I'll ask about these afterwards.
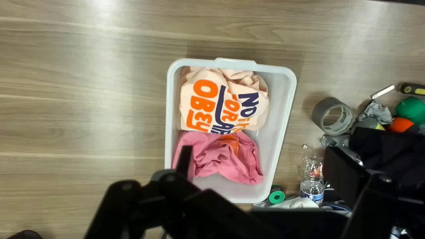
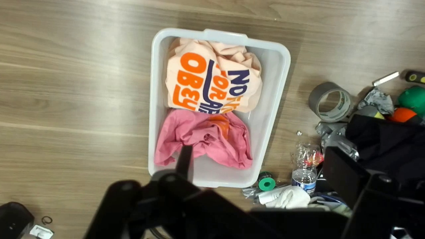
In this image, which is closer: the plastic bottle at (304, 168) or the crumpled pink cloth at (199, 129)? The crumpled pink cloth
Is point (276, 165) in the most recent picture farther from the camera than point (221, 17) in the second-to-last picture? Yes
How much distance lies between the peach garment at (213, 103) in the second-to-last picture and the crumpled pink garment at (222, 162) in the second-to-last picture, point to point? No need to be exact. 176 millimetres
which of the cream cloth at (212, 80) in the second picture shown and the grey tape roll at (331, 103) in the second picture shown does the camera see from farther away The grey tape roll
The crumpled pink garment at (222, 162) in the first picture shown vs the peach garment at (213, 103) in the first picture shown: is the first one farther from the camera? Yes
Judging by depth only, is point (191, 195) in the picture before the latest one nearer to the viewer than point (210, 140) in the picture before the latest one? Yes
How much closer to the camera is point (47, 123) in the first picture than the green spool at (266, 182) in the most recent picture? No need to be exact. 100 millimetres
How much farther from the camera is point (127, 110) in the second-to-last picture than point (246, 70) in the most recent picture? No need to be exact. 126 millimetres
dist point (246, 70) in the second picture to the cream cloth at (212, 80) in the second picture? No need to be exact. 72 millimetres
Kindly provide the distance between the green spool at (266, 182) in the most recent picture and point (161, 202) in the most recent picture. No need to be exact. 647 millimetres
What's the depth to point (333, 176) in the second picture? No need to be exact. 147 millimetres
